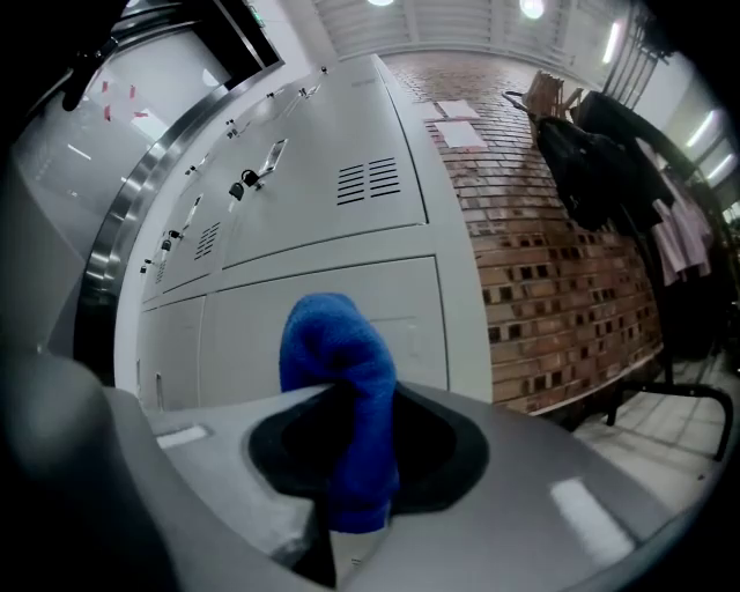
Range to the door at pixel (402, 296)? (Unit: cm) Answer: Approximately 12.7 cm.
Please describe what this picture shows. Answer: A wide-angle view shows a gripper with a blue cloth in front of pale metal lockers, with a brick wall and hanging garments to the right.
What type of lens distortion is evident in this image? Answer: Strong fisheye curvature with dark corners.
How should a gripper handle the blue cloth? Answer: Pinch a fold gently but securely.
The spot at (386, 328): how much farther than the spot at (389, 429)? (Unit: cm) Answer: Approximately 3.7 cm.
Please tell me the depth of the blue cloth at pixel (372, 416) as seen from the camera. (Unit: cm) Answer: Approximately 8.7 cm.
